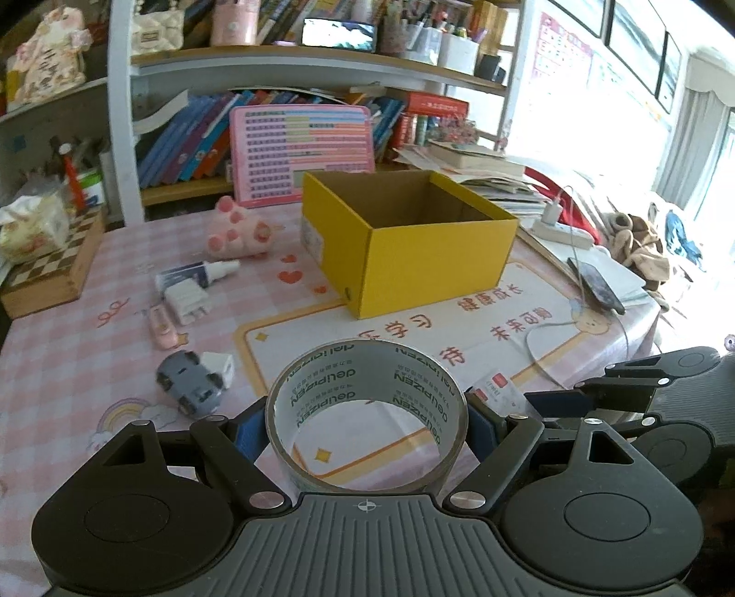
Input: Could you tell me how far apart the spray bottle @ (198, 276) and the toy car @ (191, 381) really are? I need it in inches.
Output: Estimated: 7.5 in.
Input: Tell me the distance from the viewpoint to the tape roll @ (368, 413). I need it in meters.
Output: About 0.306 m from the camera.
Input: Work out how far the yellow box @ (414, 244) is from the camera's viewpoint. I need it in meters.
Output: 0.367 m.
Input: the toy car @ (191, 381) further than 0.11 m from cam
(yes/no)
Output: yes
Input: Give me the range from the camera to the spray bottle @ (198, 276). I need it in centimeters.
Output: Roughly 39.6 cm from the viewpoint.
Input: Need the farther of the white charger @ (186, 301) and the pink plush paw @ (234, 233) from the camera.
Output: The more distant is the pink plush paw.
